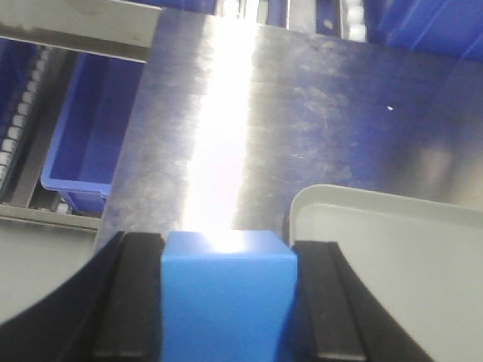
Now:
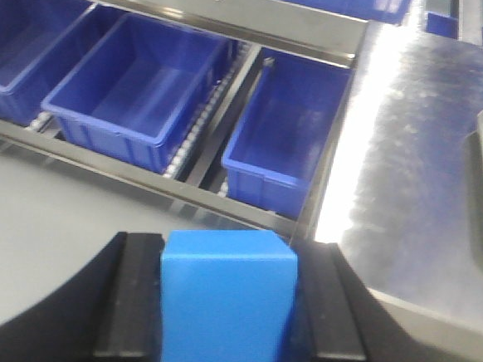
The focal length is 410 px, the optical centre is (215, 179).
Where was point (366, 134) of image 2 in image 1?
hidden
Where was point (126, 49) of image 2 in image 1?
out of view
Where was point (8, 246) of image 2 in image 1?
out of view
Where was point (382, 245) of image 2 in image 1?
out of view
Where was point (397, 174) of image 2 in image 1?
hidden
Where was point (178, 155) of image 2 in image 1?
out of view
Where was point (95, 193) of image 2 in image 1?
out of view
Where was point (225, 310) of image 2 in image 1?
moved
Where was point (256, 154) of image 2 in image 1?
[101, 144]
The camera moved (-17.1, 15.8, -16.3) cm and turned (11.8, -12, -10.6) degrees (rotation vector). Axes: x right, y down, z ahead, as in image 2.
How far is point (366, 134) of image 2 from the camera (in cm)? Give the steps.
Same point in image 1: hidden, so can't triangulate
Depth ≈ 42.8 cm
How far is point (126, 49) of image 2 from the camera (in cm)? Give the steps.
Same point in image 1: out of view, so can't triangulate
Depth ≈ 126.6 cm
